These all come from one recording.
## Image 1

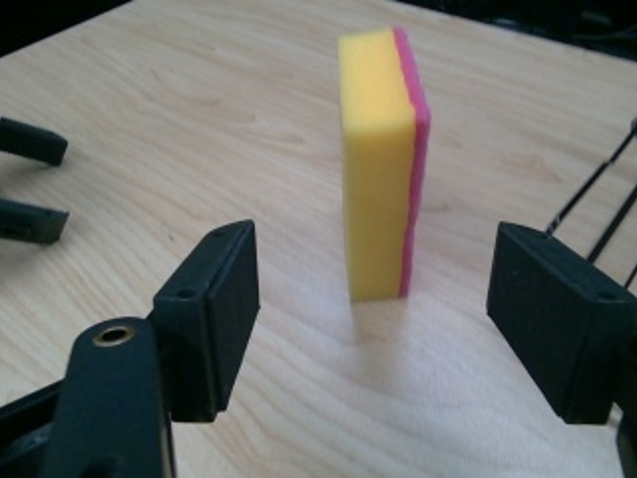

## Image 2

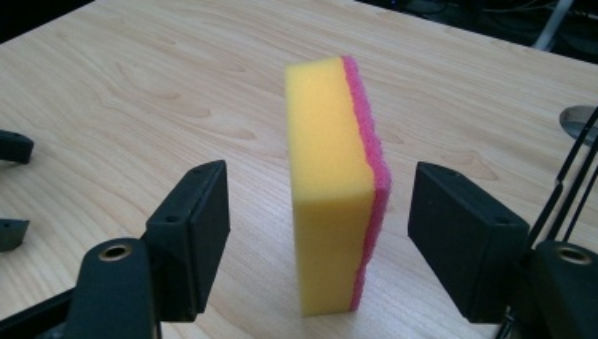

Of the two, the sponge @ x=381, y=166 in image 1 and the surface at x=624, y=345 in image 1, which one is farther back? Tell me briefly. The sponge @ x=381, y=166 in image 1 is farther.
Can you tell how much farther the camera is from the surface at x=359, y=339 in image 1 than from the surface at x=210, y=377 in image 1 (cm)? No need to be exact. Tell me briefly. The surface at x=359, y=339 in image 1 is farther by 14 cm.
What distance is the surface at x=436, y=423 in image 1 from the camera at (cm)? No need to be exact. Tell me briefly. I'd estimate 18 cm.
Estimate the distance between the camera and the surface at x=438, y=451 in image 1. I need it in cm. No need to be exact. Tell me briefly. That's 18 cm.
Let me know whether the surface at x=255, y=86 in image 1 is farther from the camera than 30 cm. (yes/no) Yes
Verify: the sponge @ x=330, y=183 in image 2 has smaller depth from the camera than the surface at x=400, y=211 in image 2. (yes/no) Yes
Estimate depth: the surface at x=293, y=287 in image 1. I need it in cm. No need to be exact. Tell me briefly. Estimated at 23 cm.
